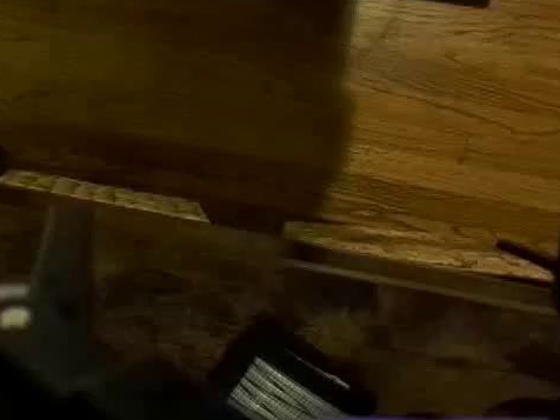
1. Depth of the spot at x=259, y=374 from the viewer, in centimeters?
66.9 centimeters.
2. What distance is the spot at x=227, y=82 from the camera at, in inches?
59.3 inches.
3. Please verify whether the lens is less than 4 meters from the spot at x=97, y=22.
Yes.
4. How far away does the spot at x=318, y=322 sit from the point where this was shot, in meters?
0.683 meters.
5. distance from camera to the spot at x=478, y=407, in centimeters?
71.0 centimeters.
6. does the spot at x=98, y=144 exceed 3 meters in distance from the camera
No.
